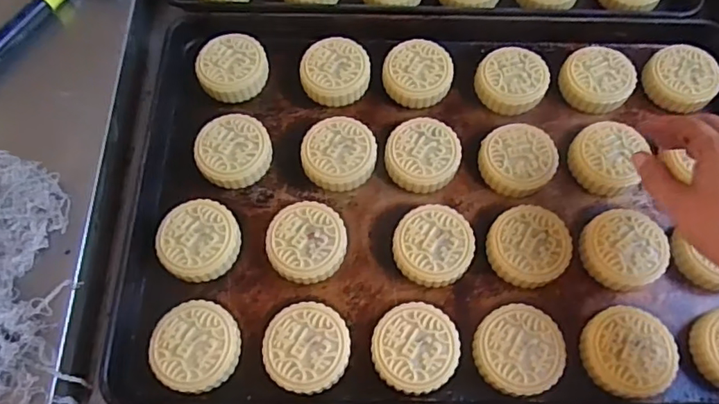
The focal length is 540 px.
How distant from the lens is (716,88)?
54.6 centimetres

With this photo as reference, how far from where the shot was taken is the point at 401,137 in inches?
20.50

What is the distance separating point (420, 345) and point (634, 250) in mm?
207

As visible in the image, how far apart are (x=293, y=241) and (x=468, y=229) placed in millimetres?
157

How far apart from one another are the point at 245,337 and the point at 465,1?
16.66 inches

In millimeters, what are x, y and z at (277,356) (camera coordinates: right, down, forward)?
(-66, 125, 437)

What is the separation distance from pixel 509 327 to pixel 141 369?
0.995 ft

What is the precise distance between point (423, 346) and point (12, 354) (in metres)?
0.320

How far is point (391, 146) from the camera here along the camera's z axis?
521 mm

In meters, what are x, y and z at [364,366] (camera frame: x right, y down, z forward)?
(0.004, 0.138, 0.456)

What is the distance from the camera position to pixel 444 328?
0.447 meters

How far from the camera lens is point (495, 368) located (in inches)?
17.16

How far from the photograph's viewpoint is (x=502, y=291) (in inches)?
19.15

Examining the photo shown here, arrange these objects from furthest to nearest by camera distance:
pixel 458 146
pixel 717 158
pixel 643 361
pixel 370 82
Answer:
pixel 370 82
pixel 458 146
pixel 643 361
pixel 717 158

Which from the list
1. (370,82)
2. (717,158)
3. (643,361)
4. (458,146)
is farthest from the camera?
(370,82)

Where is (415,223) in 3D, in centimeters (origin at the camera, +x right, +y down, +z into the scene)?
(5.0, 2.0, 48.5)

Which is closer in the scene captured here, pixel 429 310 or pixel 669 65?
pixel 429 310

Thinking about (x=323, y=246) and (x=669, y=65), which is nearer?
(x=323, y=246)

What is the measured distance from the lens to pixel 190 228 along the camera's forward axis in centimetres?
48.0

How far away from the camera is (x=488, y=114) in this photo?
1.855 feet

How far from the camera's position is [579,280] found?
48.7cm

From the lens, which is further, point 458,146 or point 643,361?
point 458,146

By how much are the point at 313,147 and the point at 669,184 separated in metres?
0.299
